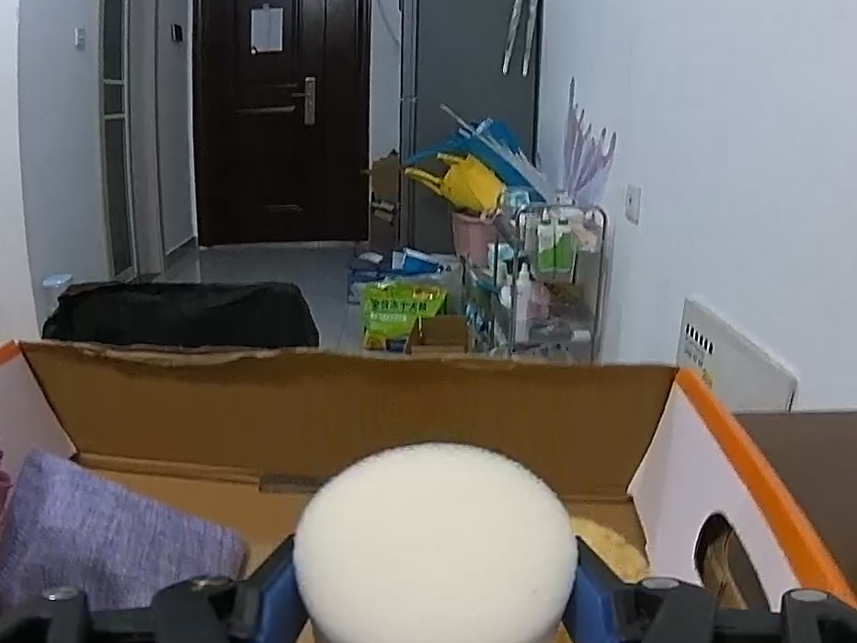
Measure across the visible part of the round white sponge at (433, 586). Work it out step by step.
Real span ≈ 4.9 cm
Opposite edges: (312, 625), (576, 541)
Span in the image = √((576 - 312)² + (625 - 541)²) = 277 px
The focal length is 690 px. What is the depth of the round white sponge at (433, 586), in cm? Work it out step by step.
Distance = focal length × real span / span in the image = 690 × 4.9 / 277 = 12.2 cm
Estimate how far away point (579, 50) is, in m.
1.999
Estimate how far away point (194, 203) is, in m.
4.390
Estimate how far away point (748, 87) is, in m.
0.997
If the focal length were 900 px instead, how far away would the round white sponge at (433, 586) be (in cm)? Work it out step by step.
Distance = focal length × real span / span in the image = 900 × 4.9 / 277 = 15.9 cm
